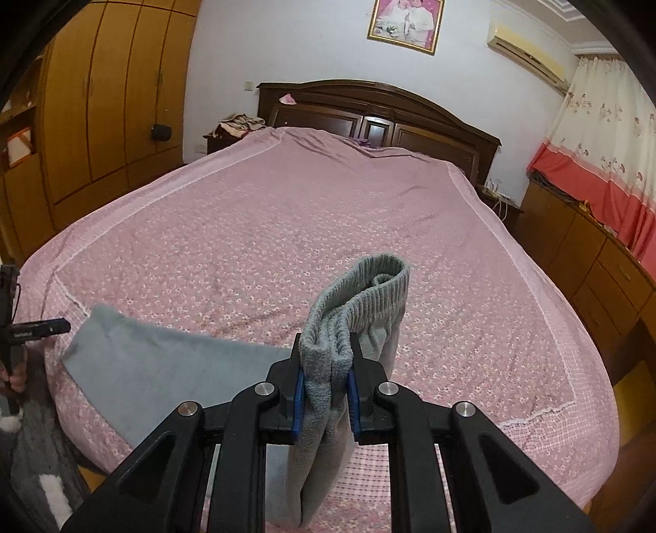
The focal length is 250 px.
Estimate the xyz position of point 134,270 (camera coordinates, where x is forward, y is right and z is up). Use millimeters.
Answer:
(417, -401, 13)

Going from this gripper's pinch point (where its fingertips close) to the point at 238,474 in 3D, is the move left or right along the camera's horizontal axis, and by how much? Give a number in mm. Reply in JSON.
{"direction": "left", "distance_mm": 22}

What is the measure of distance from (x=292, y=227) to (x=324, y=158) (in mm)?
925

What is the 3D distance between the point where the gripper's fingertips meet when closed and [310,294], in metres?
0.30

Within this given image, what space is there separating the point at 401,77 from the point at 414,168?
1085 millimetres

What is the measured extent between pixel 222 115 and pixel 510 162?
3024 mm

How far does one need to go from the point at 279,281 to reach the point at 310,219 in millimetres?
281

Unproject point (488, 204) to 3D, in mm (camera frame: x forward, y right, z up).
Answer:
(1778, 1353, 607)

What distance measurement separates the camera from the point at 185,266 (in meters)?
0.45

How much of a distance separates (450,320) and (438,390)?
15.6cm

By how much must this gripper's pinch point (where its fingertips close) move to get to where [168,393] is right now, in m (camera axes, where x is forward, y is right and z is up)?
(0.127, -0.207, -0.114)

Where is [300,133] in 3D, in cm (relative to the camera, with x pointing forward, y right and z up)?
(167.4, -20.2, 106.6)

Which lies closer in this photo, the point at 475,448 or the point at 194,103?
the point at 475,448

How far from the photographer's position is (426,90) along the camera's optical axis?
1710 millimetres

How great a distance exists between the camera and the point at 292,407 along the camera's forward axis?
0.234 ft

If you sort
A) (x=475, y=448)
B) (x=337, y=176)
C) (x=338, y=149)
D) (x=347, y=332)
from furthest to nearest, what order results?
1. (x=338, y=149)
2. (x=337, y=176)
3. (x=347, y=332)
4. (x=475, y=448)

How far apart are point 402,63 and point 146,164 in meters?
2.73

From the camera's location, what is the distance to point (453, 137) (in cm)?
183.9

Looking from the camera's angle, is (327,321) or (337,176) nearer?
(327,321)

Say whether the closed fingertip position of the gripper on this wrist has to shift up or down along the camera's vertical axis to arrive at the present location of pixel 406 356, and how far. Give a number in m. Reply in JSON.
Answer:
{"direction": "down", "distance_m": 0.082}

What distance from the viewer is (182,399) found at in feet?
0.83

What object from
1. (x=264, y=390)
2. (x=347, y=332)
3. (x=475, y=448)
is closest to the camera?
(x=475, y=448)

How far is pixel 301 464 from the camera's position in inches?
4.08

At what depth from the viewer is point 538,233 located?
1597 mm

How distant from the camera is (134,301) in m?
0.35

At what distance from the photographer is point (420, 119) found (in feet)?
5.99

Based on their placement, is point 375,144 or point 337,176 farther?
point 375,144
